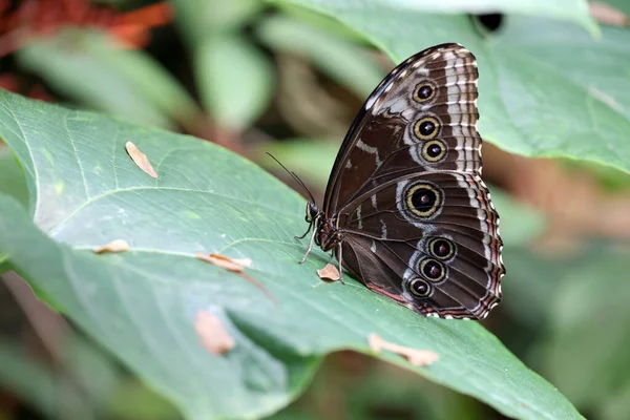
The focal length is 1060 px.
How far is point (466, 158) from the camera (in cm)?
37.8
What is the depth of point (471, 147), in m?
0.375
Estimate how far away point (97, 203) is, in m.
0.309
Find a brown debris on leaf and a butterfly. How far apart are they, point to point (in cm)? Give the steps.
Brown debris on leaf: at (235, 269), depth ≈ 29.6 cm
Butterfly: at (417, 192), depth ≈ 39.0 cm
Difference in the image plane ≈ 6.4 cm
Depth difference = 39.0 - 29.6 = 9.4 cm
Distance = √(difference in the image plane² + depth difference²) = √(6.4² + 9.4²) = 11.4 cm
